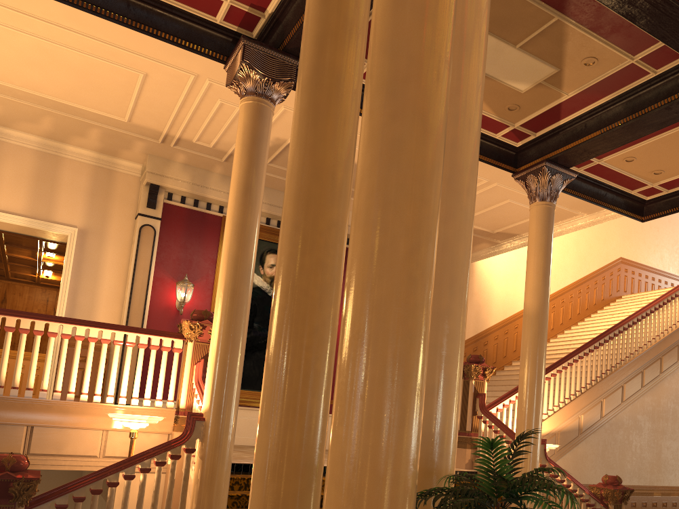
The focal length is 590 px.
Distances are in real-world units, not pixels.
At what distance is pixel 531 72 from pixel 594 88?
825 millimetres

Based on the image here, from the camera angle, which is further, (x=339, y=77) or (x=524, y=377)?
(x=524, y=377)

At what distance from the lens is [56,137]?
10.4 meters

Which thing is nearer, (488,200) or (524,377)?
(524,377)

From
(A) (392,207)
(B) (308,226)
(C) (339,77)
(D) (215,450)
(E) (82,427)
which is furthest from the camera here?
(E) (82,427)

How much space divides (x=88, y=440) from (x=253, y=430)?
467 centimetres

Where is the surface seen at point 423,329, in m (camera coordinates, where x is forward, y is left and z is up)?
(2.18, -0.32, -0.28)

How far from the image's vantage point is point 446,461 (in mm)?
3061

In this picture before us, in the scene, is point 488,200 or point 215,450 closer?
point 215,450

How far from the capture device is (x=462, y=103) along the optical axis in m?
3.61

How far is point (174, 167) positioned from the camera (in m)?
10.8

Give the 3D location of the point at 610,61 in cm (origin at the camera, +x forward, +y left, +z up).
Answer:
(666, -293, 208)

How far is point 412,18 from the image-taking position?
2456 mm

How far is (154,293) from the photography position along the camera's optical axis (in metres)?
10.5

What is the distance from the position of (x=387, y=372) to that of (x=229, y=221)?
4482 millimetres

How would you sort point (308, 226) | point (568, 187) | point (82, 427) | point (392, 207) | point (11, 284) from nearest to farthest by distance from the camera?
point (392, 207), point (308, 226), point (82, 427), point (568, 187), point (11, 284)

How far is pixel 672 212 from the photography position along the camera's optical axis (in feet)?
31.3

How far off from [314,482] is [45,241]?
9477mm

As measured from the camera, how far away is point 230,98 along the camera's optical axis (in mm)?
8603

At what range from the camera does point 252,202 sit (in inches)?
250

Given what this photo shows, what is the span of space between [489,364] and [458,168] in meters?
11.2

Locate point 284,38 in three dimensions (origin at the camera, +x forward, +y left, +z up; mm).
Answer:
(6639, 585, 2192)

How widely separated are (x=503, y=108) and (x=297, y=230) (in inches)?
219
